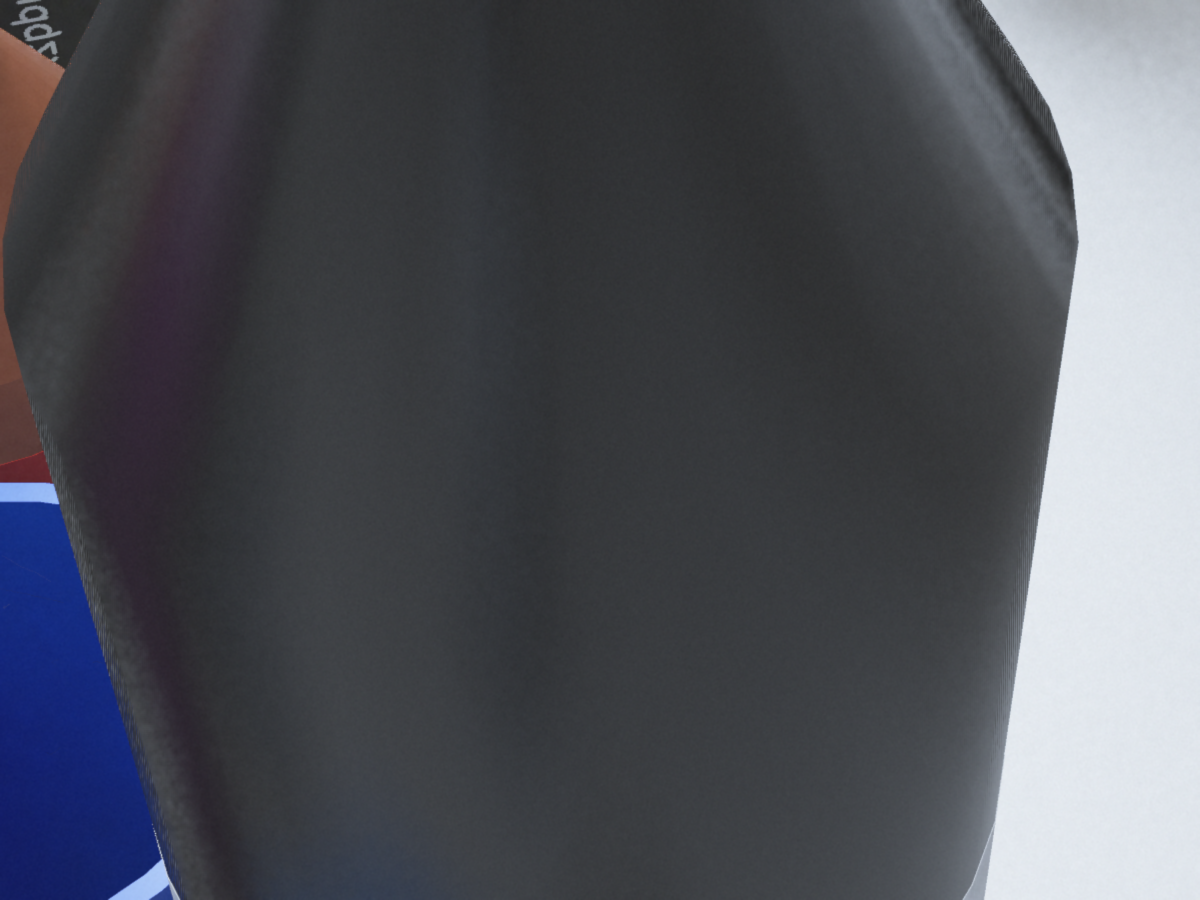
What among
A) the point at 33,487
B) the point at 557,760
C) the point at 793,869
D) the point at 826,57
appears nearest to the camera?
the point at 826,57

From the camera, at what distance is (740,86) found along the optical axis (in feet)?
0.655

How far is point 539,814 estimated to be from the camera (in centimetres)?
23.0

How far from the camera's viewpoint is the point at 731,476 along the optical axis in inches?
8.23

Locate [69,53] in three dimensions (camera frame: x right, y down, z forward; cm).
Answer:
(-8.7, -6.5, 47.7)

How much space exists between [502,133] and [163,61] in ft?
0.094

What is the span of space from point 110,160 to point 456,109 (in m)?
0.034

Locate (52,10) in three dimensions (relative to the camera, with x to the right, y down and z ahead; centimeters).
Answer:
(-8.8, -7.1, 46.9)

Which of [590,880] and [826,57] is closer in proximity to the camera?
[826,57]

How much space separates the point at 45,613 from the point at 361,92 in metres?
0.205

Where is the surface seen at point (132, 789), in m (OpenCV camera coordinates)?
(-0.067, 0.048, 0.416)

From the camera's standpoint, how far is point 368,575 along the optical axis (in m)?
0.211

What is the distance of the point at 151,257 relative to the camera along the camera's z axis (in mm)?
213

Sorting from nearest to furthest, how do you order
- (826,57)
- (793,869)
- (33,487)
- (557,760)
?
(826,57), (557,760), (793,869), (33,487)

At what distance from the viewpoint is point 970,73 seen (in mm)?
221

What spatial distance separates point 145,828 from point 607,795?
20.6 centimetres

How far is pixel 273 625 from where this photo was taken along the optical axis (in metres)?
0.217

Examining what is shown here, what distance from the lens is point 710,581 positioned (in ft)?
0.695

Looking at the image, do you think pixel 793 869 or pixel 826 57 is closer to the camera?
pixel 826 57

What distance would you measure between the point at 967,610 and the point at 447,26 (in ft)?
0.236

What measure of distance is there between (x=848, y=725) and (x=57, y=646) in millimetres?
186

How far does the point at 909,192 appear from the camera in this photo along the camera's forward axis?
212 millimetres
